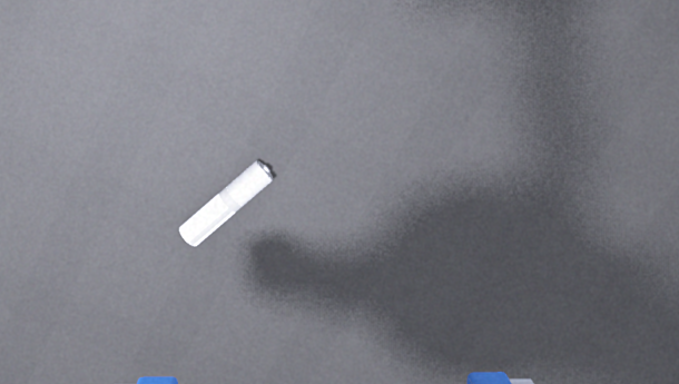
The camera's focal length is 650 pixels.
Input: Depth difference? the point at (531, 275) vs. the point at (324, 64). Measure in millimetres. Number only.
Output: 40
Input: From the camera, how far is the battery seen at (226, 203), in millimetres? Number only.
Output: 264
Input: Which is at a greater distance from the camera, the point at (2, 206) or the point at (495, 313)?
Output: point at (495, 313)
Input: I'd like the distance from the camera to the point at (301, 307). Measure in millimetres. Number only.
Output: 294
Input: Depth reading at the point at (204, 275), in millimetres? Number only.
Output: 284
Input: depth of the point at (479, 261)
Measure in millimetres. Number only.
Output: 296
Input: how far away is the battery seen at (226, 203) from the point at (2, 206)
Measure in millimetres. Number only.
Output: 95
